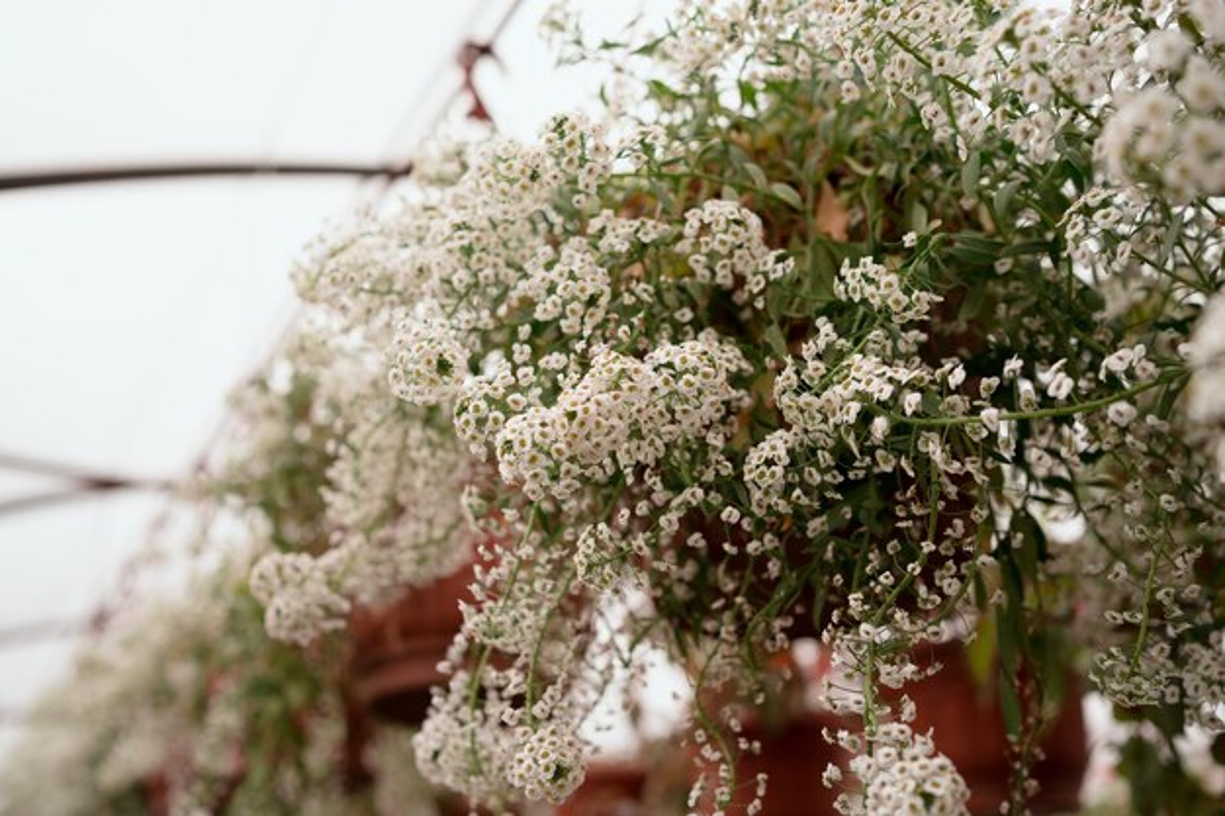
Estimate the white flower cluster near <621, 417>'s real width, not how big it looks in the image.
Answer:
3.4 centimetres
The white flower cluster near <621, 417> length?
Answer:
7.5 centimetres
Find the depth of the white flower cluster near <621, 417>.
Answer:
52.1 centimetres
